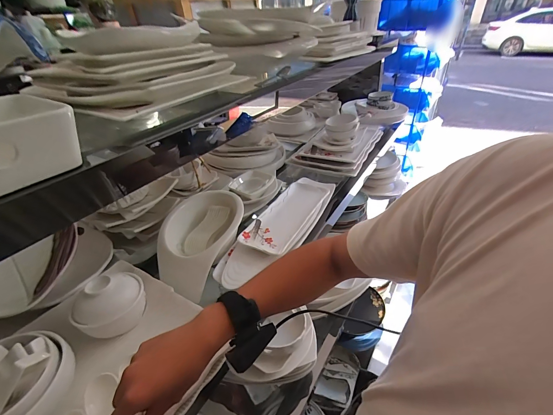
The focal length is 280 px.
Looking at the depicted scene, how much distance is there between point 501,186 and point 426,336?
139mm

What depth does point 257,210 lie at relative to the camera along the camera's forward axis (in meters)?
0.808

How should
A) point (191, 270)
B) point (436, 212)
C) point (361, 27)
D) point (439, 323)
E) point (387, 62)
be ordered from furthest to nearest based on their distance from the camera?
1. point (387, 62)
2. point (361, 27)
3. point (191, 270)
4. point (436, 212)
5. point (439, 323)

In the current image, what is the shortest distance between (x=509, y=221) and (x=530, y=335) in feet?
0.255

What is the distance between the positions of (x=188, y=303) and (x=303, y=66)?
64.2 centimetres

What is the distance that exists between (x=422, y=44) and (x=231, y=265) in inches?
80.40

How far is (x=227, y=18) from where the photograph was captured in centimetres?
58.0

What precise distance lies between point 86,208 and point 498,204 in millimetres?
751

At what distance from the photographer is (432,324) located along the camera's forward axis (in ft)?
0.742

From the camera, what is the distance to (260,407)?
1.022 m

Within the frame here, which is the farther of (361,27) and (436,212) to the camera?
(361,27)

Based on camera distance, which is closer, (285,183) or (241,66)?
(241,66)

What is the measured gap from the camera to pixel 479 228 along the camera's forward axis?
0.209 meters

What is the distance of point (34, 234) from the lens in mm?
589

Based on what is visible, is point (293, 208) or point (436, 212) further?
point (293, 208)

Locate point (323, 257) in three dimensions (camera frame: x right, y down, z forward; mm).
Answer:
(70, 74, 407)

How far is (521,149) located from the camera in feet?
0.679

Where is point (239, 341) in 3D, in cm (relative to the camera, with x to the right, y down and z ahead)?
(-4.7, 17.4, 35.5)

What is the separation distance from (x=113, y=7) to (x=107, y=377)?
2.695 metres

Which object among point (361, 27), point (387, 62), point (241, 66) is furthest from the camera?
point (387, 62)

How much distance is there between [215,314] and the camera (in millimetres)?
335

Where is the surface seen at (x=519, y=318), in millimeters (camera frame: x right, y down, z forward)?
(150, 68, 161)

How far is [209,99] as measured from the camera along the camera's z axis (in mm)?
546
